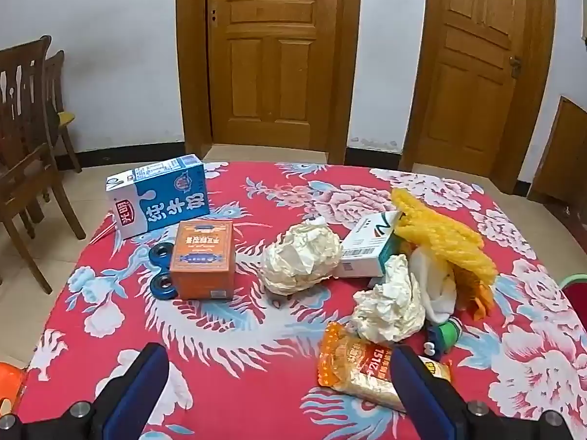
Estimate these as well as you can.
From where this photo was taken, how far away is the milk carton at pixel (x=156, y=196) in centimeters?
~29cm
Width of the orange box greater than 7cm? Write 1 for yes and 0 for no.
0
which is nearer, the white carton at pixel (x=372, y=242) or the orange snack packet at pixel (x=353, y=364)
the orange snack packet
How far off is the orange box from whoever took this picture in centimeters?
~21cm
